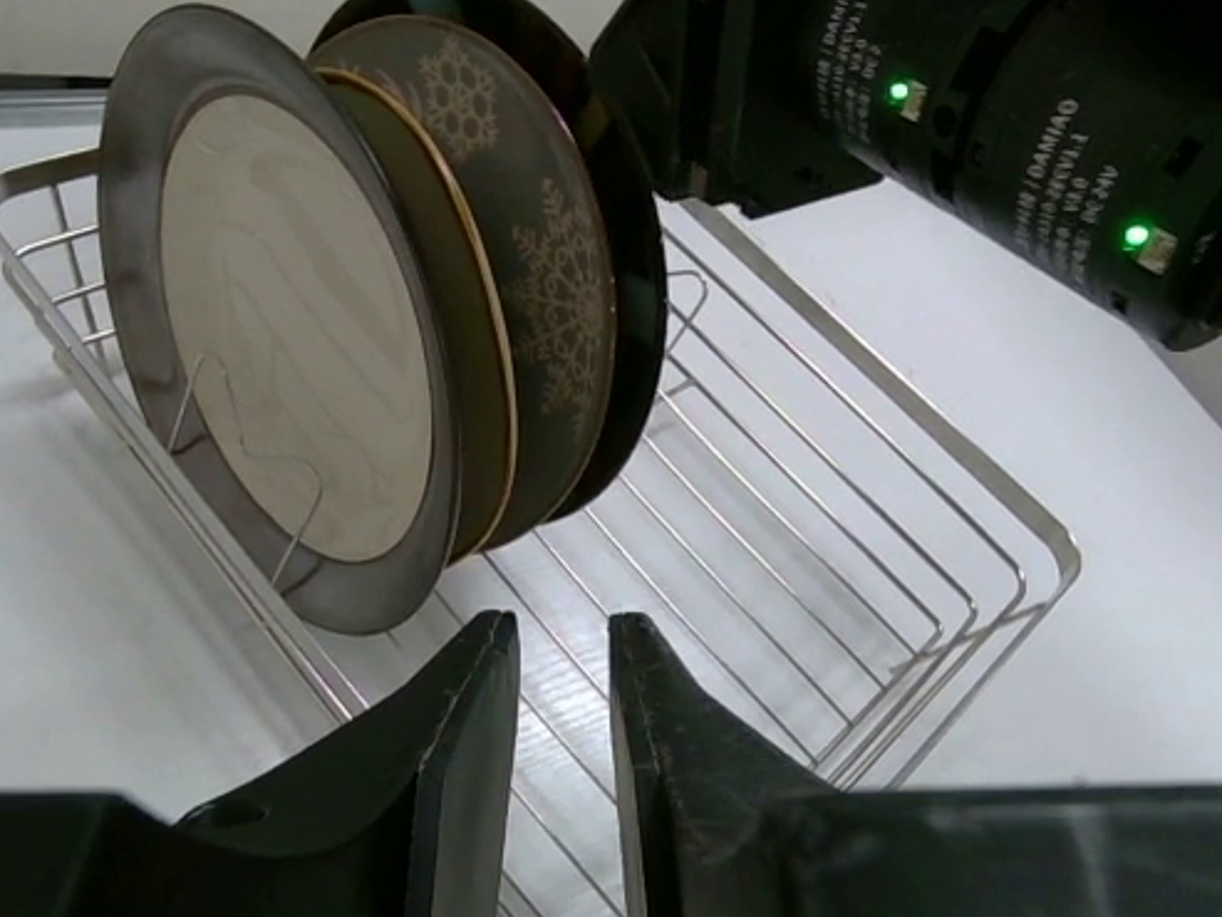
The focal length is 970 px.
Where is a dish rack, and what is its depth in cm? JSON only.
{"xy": [841, 563], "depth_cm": 53.4}
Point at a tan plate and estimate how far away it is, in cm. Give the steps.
Position in the image: (444, 224)
Opposite edges: (383, 91), (502, 519)
Apparent size = √((502 - 383)² + (519 - 91)²) = 444 px
Actual size ≈ 14.5 cm
Distance from the camera = focal length · actual size / apparent size = 970 · 14.5 / 444 = 31.7 cm
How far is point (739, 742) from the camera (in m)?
0.091
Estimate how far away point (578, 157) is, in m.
0.321
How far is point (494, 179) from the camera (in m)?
0.330
